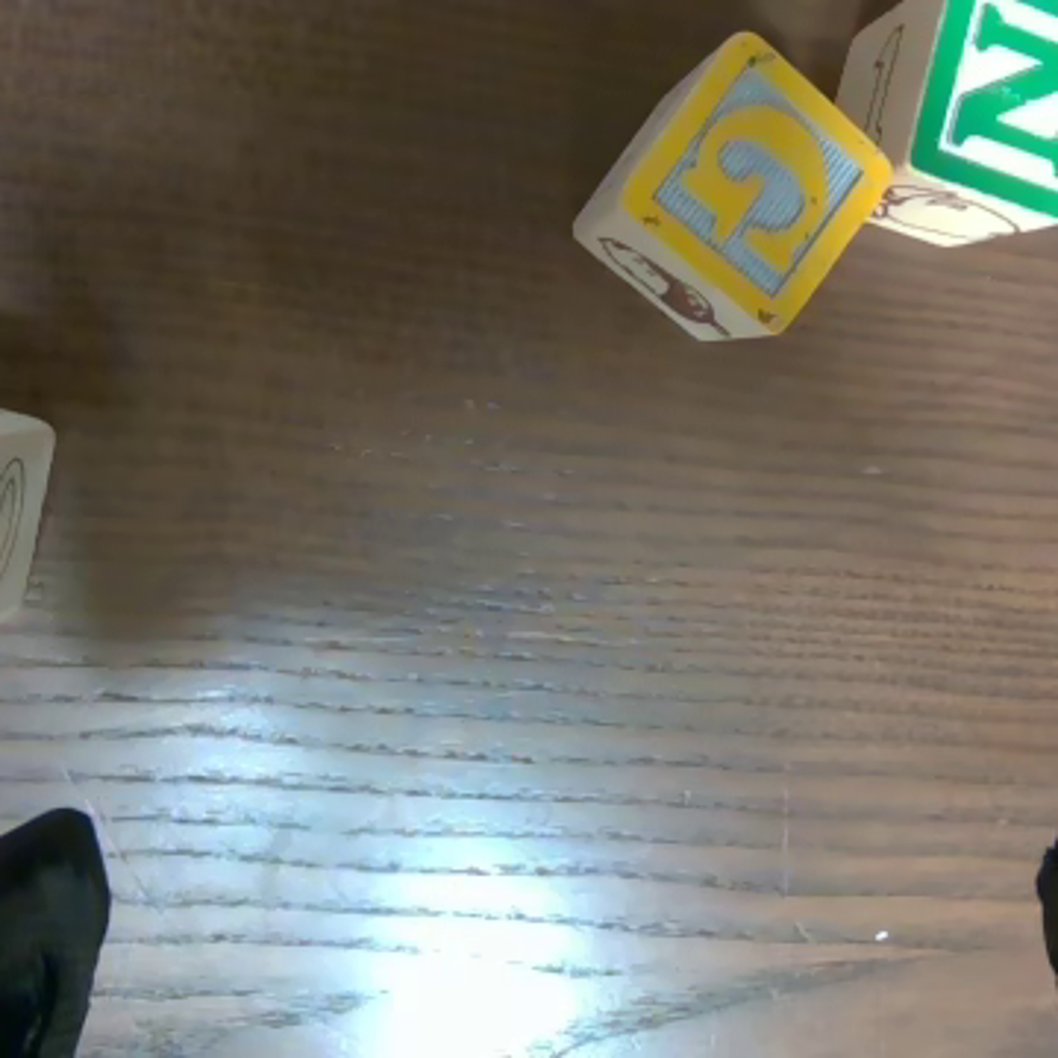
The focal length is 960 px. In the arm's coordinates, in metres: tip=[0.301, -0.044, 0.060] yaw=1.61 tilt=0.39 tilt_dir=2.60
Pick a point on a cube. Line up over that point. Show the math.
Cube: pixel (730, 204)
Where the gripper would land: (466, 671)
Error right in the picture: about 0.032 m
Error up in the picture: about 0.073 m
Picture right, in the arm's axes = (cos(yaw), sin(yaw)) = (cos(1.61), sin(1.61)) = (-0.039, 0.999)
Picture up, in the arm's axes = (-sin(yaw), cos(yaw)) = (-0.999, -0.039)
Move = error right * picture right + error up * picture up = 0.032 * (-0.039, 0.999) + 0.073 * (-0.999, -0.039) = (-0.074, 0.029) m
Target = tip + move = (0.301, -0.044) + (-0.074, 0.029) = (0.227, -0.015) m
Length of the move = sqrt((-0.074)^2 + 0.029^2) = 0.079 m
Lined up before the move (within 0.02 m)? 0.079 >= 0.02, so no
